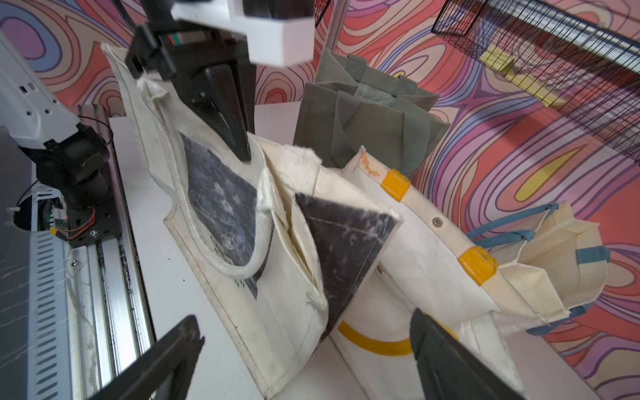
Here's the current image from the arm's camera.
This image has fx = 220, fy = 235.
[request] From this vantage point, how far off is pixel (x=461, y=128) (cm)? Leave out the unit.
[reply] 60.8
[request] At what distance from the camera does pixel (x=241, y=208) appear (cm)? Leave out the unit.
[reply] 25.9
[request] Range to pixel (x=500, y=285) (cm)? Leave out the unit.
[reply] 28.6
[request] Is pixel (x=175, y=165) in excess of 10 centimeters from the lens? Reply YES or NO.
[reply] YES
